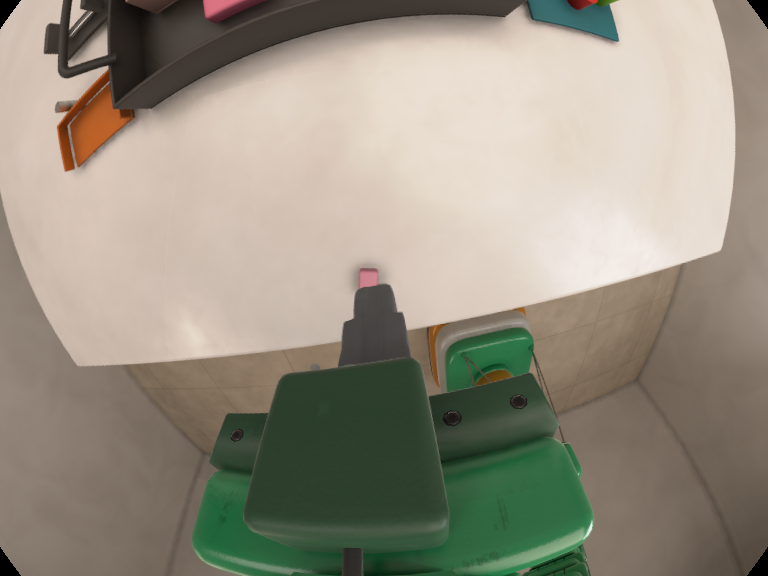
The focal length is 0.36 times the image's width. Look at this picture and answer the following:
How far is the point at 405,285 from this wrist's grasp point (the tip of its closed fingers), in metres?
0.17

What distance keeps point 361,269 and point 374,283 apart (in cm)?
2.1

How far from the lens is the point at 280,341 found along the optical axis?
0.35m

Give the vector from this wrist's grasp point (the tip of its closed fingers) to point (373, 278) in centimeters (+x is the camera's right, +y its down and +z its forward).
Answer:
(-0.8, -2.1, 14.3)

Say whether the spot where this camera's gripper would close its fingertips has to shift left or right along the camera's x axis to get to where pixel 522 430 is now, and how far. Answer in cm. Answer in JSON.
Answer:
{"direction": "right", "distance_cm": 3.6}

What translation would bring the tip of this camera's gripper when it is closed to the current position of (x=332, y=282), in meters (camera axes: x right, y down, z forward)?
(-0.055, -0.017, 0.157)

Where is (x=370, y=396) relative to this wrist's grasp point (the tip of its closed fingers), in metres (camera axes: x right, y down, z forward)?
(0.001, 0.009, -0.110)

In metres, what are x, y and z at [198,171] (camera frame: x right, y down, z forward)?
(-0.203, -0.127, 0.240)

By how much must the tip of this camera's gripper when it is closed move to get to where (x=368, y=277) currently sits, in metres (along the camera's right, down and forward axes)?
(-0.013, -0.022, 0.142)

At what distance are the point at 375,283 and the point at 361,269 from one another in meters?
0.02

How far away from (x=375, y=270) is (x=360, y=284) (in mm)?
22

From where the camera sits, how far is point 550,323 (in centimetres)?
133.1

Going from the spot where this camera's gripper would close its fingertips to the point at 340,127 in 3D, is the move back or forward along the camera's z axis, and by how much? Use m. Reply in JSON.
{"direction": "forward", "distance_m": 0.075}

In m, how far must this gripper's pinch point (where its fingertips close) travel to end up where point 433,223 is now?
0.16

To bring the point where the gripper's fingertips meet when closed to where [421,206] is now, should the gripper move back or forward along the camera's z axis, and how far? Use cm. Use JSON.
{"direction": "forward", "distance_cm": 11.8}

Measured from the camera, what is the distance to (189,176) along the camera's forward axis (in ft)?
0.79

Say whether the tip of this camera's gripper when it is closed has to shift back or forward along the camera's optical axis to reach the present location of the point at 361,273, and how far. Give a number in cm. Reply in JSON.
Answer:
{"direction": "forward", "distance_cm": 14.0}

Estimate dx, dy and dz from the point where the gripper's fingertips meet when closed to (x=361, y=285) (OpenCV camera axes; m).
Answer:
(-0.021, -0.013, 0.146)

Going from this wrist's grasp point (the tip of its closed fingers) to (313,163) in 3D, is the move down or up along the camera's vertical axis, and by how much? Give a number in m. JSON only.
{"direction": "up", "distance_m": 0.132}

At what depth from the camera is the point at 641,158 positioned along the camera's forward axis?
237 mm
